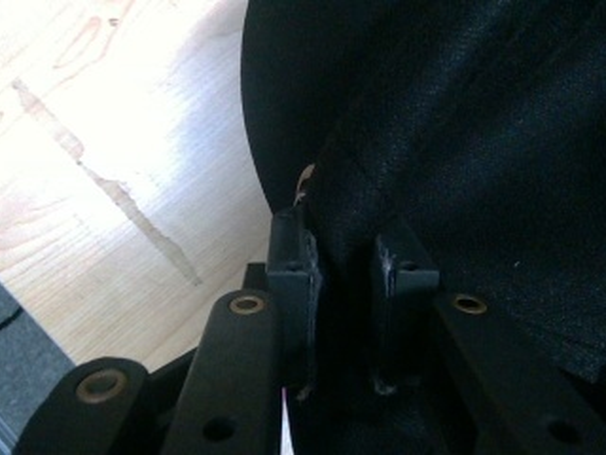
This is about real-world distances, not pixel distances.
The segment joining the spot at pixel (116, 302) and the spot at pixel (178, 177) has a length of 0.076 metres.
The range from the camera to the spot at pixel (46, 224) is 0.221 metres.
The z-distance from the camera to the spot at pixel (178, 177) is 0.222 metres.
The distance between the lens and the spot at pixel (35, 35) is 0.220 metres.
Seen from the camera, the spot at pixel (116, 302) lies at a depth of 0.221 metres.
The spot at pixel (127, 90) has a depth from the camera of 0.221 metres.
Measured from the camera, the spot at pixel (55, 198) is 0.221 metres away.
Measured from the camera, the spot at pixel (394, 226) is 0.096 metres away.
